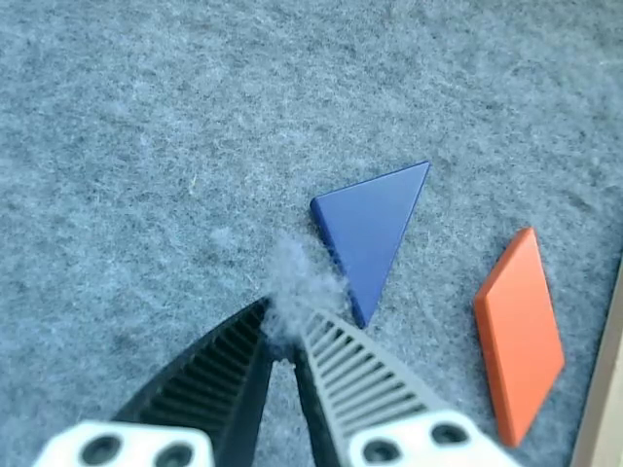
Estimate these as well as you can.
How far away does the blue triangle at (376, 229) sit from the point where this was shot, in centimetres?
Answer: 14.6 centimetres from the camera.
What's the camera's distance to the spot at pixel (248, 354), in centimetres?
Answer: I'd say 10.4 centimetres.
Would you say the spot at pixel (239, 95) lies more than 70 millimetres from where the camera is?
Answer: Yes.
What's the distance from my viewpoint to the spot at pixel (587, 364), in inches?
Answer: Maybe 6.1 inches.
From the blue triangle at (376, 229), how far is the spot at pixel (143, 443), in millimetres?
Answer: Just about 97 millimetres.
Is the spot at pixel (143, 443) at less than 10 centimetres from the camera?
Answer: Yes.
